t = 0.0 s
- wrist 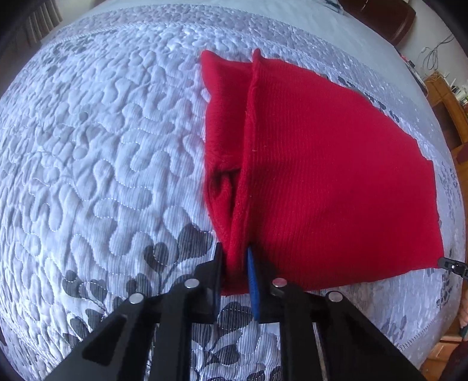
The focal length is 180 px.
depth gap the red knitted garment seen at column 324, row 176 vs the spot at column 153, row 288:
4.4 cm
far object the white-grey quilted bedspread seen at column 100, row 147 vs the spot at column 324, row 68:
the spot at column 324, row 68
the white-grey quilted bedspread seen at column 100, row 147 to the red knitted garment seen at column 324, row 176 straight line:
19.9 cm
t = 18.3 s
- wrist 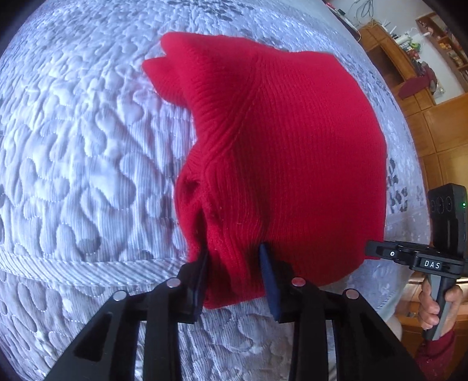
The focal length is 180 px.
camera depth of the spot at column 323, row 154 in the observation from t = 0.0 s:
15.7 cm
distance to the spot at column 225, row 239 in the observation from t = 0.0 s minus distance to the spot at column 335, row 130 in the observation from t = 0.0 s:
-5.4 cm
